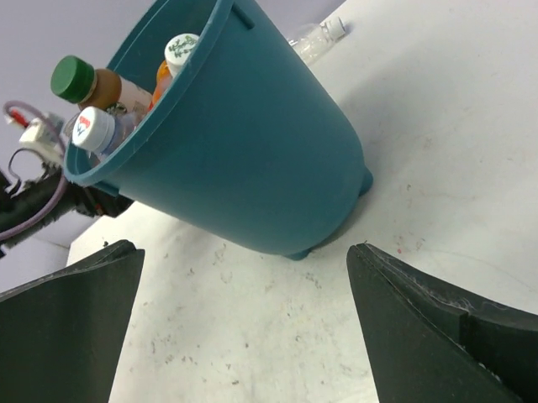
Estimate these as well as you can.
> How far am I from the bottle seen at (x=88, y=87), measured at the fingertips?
0.256 meters
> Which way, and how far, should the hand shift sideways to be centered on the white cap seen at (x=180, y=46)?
0.045 meters to the left
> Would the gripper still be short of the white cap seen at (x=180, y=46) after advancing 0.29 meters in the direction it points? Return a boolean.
false
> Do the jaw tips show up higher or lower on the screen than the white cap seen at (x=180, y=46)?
lower
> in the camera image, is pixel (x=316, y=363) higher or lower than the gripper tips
lower
